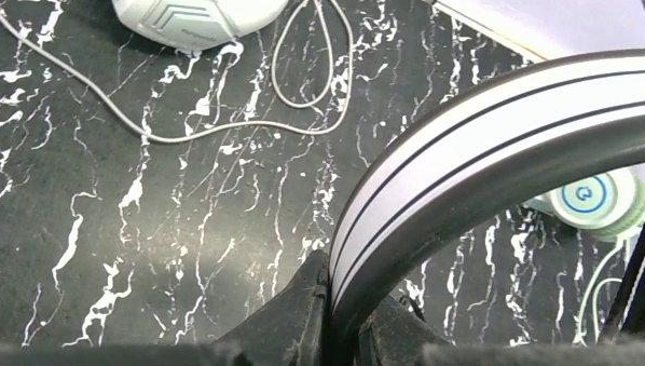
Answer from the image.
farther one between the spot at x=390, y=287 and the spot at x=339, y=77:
the spot at x=339, y=77
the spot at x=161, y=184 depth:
445 millimetres
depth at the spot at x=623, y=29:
655 millimetres
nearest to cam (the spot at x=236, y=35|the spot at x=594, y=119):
the spot at x=594, y=119
